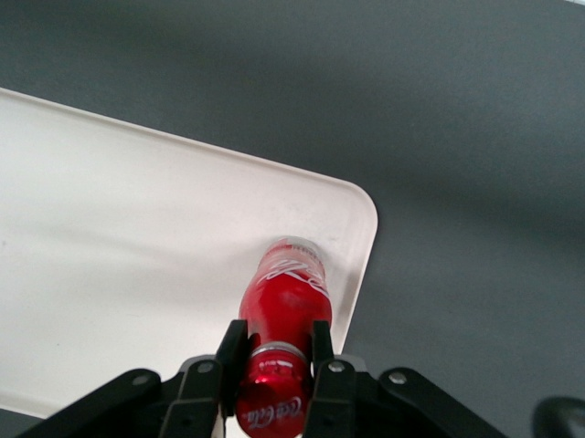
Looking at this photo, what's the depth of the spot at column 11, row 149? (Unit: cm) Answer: 30.3
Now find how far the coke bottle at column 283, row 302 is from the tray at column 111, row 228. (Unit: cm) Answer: 21.5
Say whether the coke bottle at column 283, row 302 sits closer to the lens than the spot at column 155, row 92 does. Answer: Yes.
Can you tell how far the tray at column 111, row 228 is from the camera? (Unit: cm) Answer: 30.8
